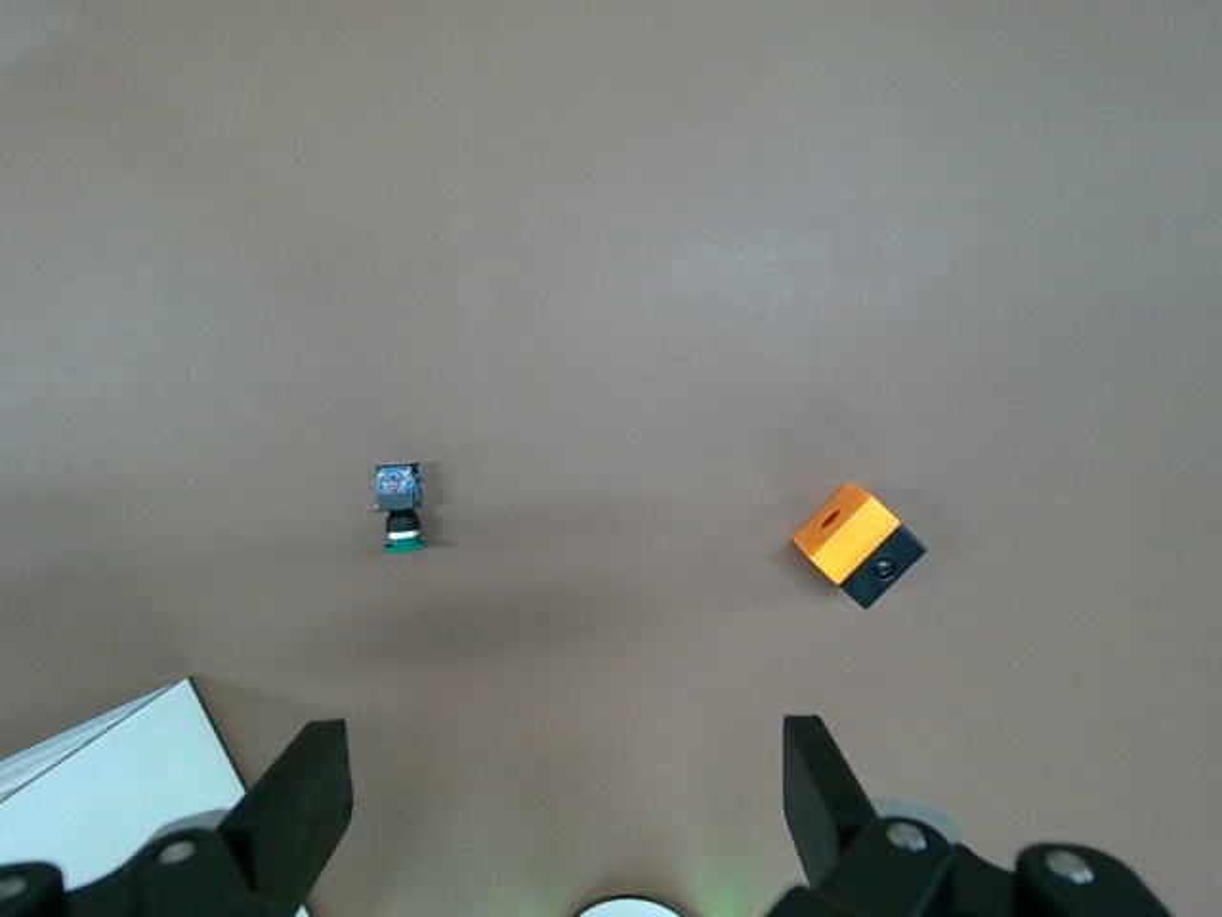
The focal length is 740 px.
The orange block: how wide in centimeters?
about 7.1 centimetres
